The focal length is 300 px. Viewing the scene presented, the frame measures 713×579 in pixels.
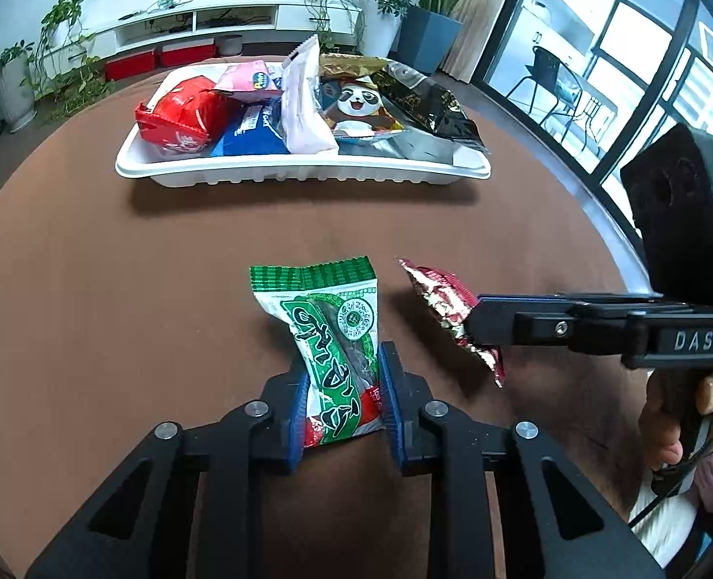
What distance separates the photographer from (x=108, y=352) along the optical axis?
0.103 m

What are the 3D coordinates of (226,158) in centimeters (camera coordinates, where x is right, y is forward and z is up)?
(-7.1, 14.1, 7.1)

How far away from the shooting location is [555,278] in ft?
0.696

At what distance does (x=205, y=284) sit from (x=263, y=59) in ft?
1.187

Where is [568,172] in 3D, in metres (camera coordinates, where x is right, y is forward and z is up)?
(1.578, 1.673, 0.840)

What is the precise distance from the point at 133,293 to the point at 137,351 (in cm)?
3.2

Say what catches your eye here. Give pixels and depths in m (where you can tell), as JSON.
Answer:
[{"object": "red foil snack packet", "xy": [445, 311], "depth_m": 0.134}, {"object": "white tray", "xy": [301, 170]}]

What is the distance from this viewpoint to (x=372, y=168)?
0.185m

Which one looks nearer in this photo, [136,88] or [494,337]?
[494,337]

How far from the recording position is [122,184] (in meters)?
0.153

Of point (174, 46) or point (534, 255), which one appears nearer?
point (534, 255)

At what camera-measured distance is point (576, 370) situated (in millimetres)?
168

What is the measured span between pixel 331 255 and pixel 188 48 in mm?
1898

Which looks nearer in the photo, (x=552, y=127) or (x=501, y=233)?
(x=501, y=233)

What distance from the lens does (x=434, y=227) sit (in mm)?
199

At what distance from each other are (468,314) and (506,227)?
14.1cm

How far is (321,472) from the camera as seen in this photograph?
0.350ft

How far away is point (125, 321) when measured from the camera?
0.374 feet
